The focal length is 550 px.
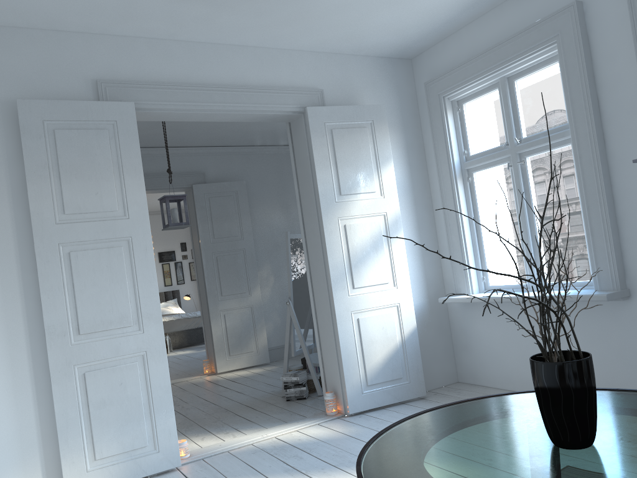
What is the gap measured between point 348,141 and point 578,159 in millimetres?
1638

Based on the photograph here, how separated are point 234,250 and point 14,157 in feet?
12.4

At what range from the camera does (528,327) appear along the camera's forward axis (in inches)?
158

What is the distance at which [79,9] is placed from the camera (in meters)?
3.21

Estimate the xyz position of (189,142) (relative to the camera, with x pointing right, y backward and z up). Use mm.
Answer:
(-1543, -6595, 1270)

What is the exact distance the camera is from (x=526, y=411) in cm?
207

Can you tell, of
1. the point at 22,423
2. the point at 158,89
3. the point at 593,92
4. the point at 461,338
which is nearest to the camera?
the point at 22,423

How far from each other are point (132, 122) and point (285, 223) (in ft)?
13.2

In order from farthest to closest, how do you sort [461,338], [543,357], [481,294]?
[461,338] → [481,294] → [543,357]

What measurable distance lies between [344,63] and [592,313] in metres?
2.62

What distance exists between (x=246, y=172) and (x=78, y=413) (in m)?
4.50

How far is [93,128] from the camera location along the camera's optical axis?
3.40 meters

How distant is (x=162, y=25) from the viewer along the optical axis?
354cm

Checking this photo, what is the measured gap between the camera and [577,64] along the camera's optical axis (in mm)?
3396

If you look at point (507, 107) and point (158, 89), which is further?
point (507, 107)

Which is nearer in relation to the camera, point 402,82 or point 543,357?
point 543,357

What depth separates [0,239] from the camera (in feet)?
10.4

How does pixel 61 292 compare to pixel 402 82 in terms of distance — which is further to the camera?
pixel 402 82

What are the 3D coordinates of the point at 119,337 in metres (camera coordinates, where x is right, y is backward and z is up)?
(-1.21, -3.36, -0.53)

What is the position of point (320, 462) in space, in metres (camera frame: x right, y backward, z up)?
(0.01, -3.25, -1.26)

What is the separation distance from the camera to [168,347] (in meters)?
9.47

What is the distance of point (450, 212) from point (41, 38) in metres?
3.15

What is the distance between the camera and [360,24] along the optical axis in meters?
3.95
